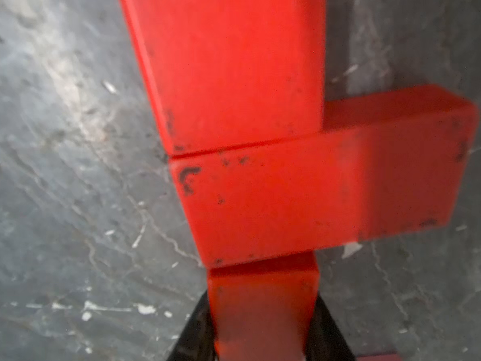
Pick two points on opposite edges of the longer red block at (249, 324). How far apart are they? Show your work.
True size ~ 2.8 cm
Edges: (215, 329), (311, 317)
Apparent size = sqrt((311 - 215)**2 + (329 - 317)**2) = 97 px
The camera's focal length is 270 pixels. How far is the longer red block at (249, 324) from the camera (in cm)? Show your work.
Distance = focal length * true size / apparent size = 270 * 2.8 / 97 = 7.8 cm
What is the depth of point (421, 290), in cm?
11.0
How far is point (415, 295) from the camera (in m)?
0.111
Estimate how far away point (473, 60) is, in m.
0.065
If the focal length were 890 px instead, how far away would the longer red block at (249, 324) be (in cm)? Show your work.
Distance = focal length * true size / apparent size = 890 * 2.8 / 97 = 25.7 cm
